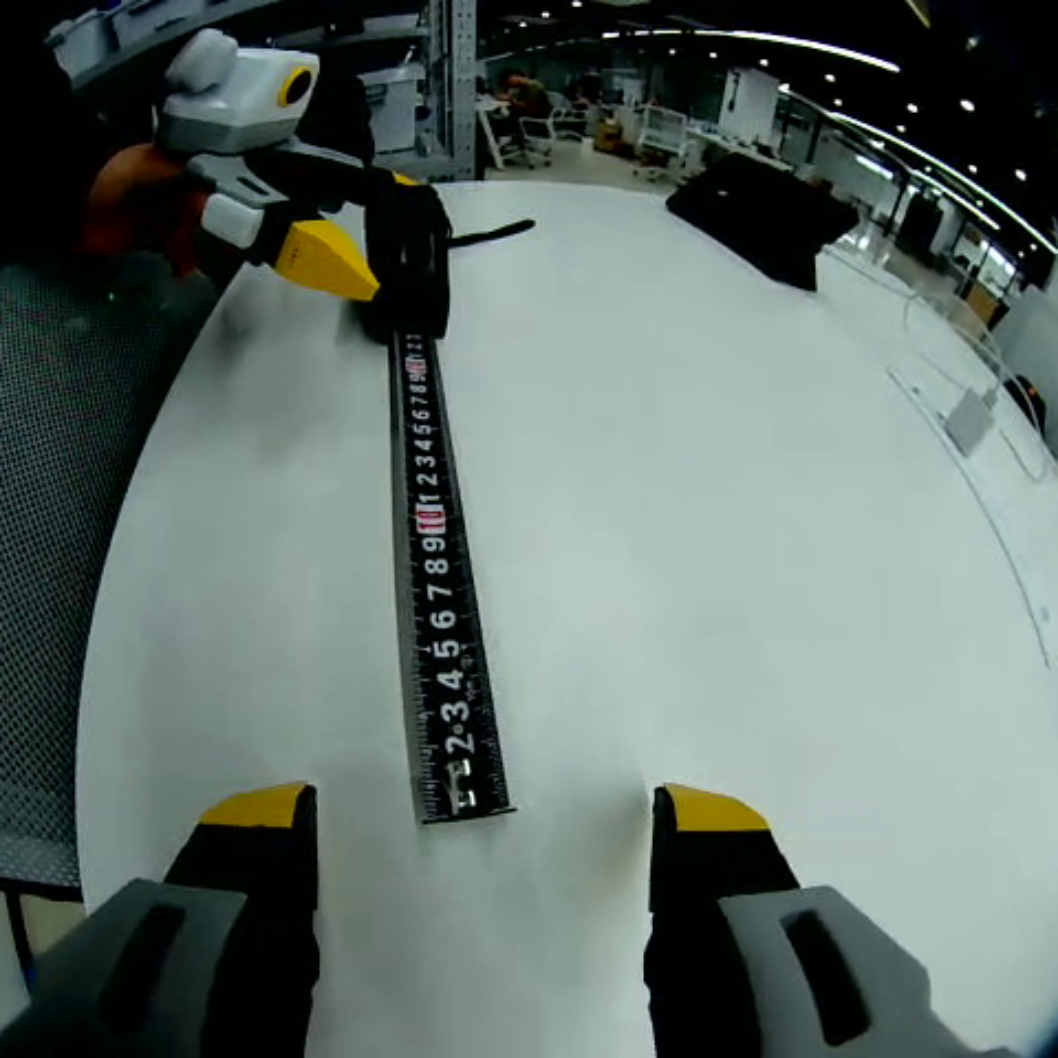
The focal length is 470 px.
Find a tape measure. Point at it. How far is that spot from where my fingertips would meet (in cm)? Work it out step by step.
Where the fingertips would meet: at (498, 772), depth ≈ 12.5 cm
Tape measure: at (459, 761), depth ≈ 12.5 cm
Forward = object depth - fingertip depth = 12.5 - 12.5 = 0.0 cm
Right of the fingertips ≈ -1.1 cm
Down from the fingertips ≈ -0.4 cm
Straight-line distance = √(forward² + right² + down²) = √(0.0² + (-1.1)² + (-0.4)²) = 1.2 cm
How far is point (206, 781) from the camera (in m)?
0.125
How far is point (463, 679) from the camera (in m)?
0.139
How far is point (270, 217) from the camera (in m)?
0.132
